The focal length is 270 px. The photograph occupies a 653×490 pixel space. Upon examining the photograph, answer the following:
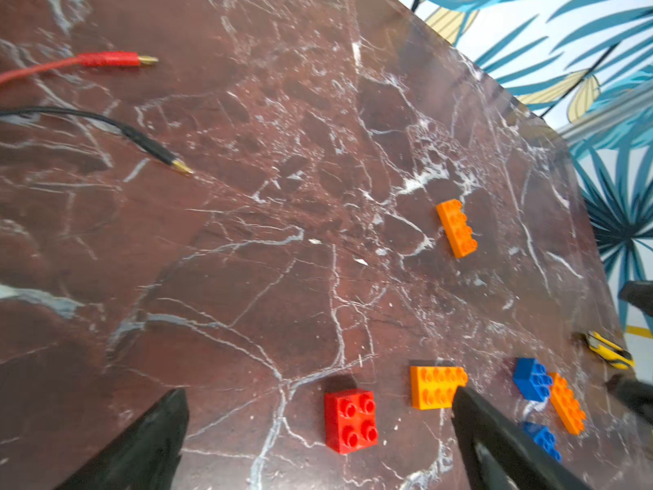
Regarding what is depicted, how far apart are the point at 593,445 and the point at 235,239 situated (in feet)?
1.77

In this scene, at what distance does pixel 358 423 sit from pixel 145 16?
32.2cm

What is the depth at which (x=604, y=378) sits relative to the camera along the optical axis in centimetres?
46.0

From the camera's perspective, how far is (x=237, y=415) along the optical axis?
17.0cm

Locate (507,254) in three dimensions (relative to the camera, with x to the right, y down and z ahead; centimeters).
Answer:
(25.8, 1.3, 39.9)

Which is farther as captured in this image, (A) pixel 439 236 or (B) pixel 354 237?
(A) pixel 439 236

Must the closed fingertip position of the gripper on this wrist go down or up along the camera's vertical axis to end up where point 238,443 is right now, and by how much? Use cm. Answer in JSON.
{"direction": "down", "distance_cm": 6.3}

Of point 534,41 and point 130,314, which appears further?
point 534,41

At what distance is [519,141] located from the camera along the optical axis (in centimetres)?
53.6

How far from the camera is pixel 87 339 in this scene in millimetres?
142

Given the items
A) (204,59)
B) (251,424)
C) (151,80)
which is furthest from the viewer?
(204,59)

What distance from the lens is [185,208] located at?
0.18 metres

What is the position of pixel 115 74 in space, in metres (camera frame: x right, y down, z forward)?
(-0.145, -0.110, 0.183)

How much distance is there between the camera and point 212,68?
8.82 inches

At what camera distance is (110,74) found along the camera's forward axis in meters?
0.18

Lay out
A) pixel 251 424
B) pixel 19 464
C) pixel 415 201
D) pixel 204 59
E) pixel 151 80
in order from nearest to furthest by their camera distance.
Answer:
1. pixel 19 464
2. pixel 251 424
3. pixel 151 80
4. pixel 204 59
5. pixel 415 201

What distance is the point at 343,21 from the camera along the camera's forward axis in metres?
0.34

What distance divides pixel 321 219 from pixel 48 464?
0.684 feet

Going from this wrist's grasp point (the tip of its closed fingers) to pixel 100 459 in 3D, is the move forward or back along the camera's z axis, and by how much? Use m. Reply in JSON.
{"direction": "back", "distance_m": 0.033}

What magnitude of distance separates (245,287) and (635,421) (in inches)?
27.15

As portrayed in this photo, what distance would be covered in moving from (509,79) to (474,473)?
0.72 metres

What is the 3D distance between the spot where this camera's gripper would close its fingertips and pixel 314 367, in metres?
0.12

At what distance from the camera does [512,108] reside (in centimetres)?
56.4

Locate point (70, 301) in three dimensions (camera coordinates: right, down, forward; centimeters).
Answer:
(-13.7, 2.8, 14.2)

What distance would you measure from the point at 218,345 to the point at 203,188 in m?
0.10

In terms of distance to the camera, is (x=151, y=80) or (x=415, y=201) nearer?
(x=151, y=80)

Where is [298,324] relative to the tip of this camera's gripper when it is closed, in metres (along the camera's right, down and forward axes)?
(-0.019, 0.006, 0.111)
